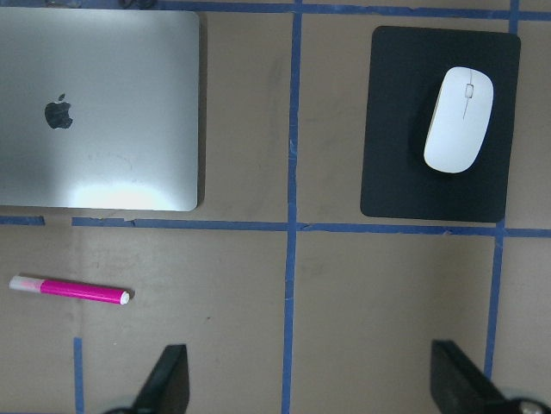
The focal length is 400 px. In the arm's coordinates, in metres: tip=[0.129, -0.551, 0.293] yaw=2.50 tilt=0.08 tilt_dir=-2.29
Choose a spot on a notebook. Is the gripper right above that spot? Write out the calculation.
Notebook: pixel (95, 113)
Where the gripper would land: (287, 248)
Gap right in the image ≈ -0.206 m
Gap up in the image ≈ 0.156 m
Image right, in the arm's axes = (cos(yaw), sin(yaw)) = (cos(2.50), sin(2.50)) = (-0.801, 0.598)
Image up, in the arm's axes = (-sin(yaw), cos(yaw)) = (-0.598, -0.801)
Move = gap right × image right + gap up × image up = -0.206 × (-0.801, 0.598) + 0.156 × (-0.598, -0.801) = (0.072, -0.248) m
New position = tip + move = (0.129, -0.551) + (0.072, -0.248) = (0.201, -0.799) m
Distance to move = √(0.072² + (-0.248)²) = 0.258 m
Lined up (within 0.02 m)? 0.258 ≥ 0.02, so no
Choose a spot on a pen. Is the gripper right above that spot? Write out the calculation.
Pen: pixel (70, 289)
Where the gripper would land: (287, 248)
Gap right in the image ≈ -0.248 m
Gap up in the image ≈ -0.039 m
Image right, in the arm's axes = (cos(yaw), sin(yaw)) = (cos(2.50), sin(2.50)) = (-0.801, 0.598)
Image up, in the arm's axes = (-sin(yaw), cos(yaw)) = (-0.598, -0.801)
Move = gap right × image right + gap up × image up = -0.248 × (-0.801, 0.598) + (-0.039) × (-0.598, -0.801) = (0.222, -0.117) m
New position = tip + move = (0.129, -0.551) + (0.222, -0.117) = (0.351, -0.668) m
Distance to move = √(0.222² + (-0.117)²) = 0.251 m
Lined up (within 0.02 m)? 0.251 ≥ 0.02, so no
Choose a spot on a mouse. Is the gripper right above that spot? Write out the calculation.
Mouse: pixel (458, 119)
Where the gripper would land: (287, 248)
Gap right in the image ≈ 0.184 m
Gap up in the image ≈ 0.136 m
Image right, in the arm's axes = (cos(yaw), sin(yaw)) = (cos(2.50), sin(2.50)) = (-0.801, 0.598)
Image up, in the arm's axes = (-sin(yaw), cos(yaw)) = (-0.598, -0.801)
Move = gap right × image right + gap up × image up = 0.184 × (-0.801, 0.598) + 0.136 × (-0.598, -0.801) = (-0.229, 0.001) m
New position = tip + move = (0.129, -0.551) + (-0.229, 0.001) = (-0.100, -0.550) m
Distance to move = √((-0.229)² + 0.001²) = 0.229 m
Lined up (within 0.02 m)? 0.229 ≥ 0.02, so no
